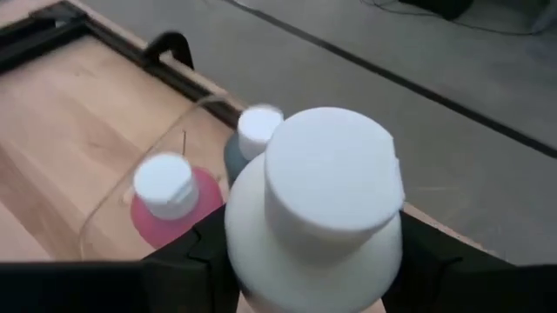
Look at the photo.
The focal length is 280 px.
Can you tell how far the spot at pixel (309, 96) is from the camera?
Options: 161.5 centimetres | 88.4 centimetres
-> 161.5 centimetres
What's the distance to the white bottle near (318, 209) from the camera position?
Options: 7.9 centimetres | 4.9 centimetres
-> 4.9 centimetres
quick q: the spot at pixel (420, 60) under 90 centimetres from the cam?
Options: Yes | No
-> No
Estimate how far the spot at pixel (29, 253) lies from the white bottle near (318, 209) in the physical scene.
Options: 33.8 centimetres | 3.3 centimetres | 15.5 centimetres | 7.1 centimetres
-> 33.8 centimetres
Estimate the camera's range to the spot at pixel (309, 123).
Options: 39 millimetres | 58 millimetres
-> 58 millimetres
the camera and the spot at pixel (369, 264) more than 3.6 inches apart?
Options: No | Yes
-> No
